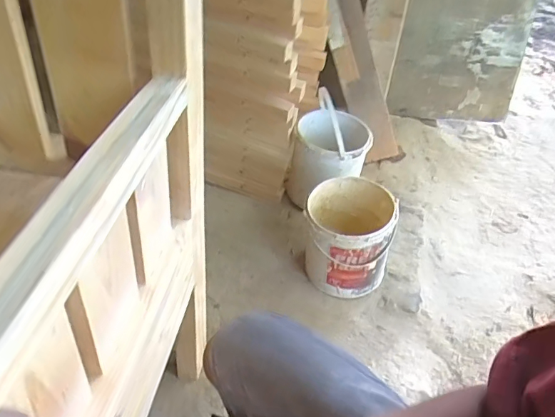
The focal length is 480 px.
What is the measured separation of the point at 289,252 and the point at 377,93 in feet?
1.687

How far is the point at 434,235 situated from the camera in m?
1.153

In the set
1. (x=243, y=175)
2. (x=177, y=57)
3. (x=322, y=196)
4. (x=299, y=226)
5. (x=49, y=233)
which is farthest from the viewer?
(x=243, y=175)

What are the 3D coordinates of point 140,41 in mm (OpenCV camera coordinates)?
(-135, -165, 468)

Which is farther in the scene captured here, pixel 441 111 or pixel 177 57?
pixel 441 111

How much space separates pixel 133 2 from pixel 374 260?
0.657 meters

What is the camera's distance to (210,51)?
998 mm

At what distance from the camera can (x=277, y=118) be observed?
1069mm

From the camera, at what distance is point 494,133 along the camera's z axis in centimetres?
154.5

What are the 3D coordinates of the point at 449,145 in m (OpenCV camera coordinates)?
(0.533, -0.195, 1.469)

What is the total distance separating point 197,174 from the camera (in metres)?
0.594

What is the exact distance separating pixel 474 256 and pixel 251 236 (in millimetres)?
548

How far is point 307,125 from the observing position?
1.085 m

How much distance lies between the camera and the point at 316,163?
1097 millimetres

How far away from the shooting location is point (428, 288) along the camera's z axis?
1041 millimetres

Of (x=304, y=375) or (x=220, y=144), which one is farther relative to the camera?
(x=220, y=144)

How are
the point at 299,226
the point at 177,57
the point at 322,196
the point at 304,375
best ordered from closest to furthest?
the point at 177,57
the point at 304,375
the point at 322,196
the point at 299,226

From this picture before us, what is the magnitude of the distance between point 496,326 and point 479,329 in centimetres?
5.3

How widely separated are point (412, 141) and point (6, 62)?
1.127 meters

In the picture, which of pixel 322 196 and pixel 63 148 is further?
pixel 322 196

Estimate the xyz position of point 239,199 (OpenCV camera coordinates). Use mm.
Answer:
(-94, -22, 1166)

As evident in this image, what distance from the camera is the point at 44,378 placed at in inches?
12.77

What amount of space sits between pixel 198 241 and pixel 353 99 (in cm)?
82.3
